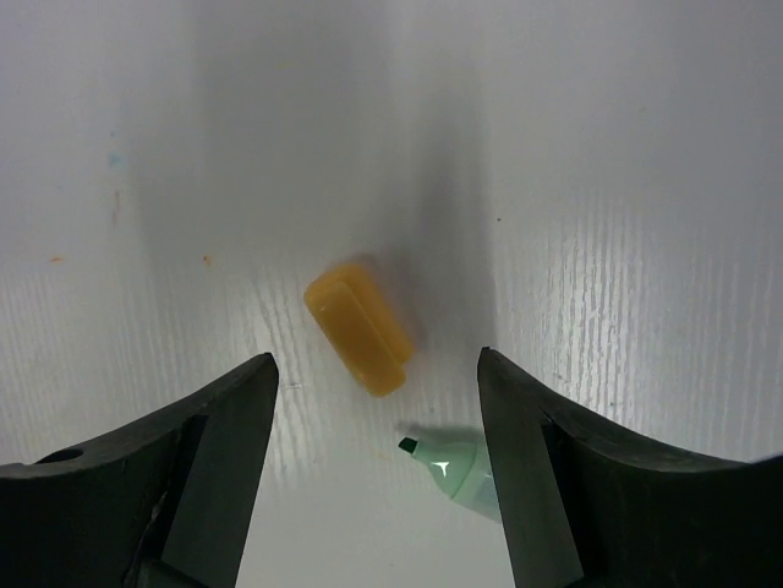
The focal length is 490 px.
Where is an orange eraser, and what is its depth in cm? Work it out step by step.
Position in the image: (346, 303)
Edge pixels: (326, 272), (399, 386)
Size in pixels = √((399 - 326)² + (386 - 272)²) = 135 px
Actual size ≈ 4.6 cm
Depth = focal length × actual size / size in pixels = 490 × 4.6 / 135 = 16.7 cm
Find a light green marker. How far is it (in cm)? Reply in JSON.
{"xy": [460, 471], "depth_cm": 17.1}
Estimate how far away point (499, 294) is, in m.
0.167
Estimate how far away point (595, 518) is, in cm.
6.3
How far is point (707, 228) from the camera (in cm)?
15.4
